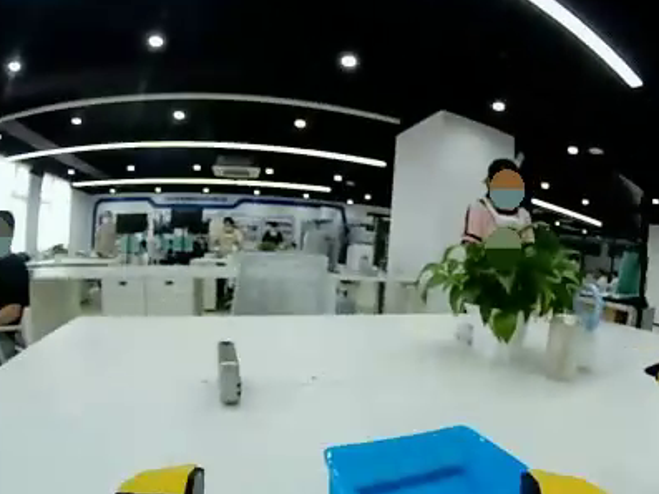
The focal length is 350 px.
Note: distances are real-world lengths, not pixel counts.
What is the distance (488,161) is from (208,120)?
3322mm

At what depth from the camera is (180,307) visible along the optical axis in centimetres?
238.8

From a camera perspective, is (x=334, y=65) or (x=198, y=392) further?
(x=334, y=65)

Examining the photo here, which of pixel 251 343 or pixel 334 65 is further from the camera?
pixel 334 65

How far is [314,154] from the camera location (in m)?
5.009

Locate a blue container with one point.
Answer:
(424,489)

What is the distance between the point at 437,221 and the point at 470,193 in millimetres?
456

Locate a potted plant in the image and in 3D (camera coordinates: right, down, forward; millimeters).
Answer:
[507, 280], at (350, 59, 630)

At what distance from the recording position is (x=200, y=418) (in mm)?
412

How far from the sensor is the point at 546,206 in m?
4.144

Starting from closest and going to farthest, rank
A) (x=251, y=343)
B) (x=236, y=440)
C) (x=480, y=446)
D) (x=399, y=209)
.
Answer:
(x=480, y=446)
(x=236, y=440)
(x=251, y=343)
(x=399, y=209)

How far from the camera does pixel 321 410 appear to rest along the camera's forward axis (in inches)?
18.39

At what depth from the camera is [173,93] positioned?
10.578 ft

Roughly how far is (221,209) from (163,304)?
122.07 inches

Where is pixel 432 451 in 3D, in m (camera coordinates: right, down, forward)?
(0.104, 0.210, 0.306)

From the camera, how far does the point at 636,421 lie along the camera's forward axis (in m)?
0.355

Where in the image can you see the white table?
(65, 420)

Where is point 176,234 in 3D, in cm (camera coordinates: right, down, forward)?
(-236.1, -25.8, 508.1)

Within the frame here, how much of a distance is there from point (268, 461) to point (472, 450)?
0.739 ft

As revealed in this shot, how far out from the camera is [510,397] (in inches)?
20.08
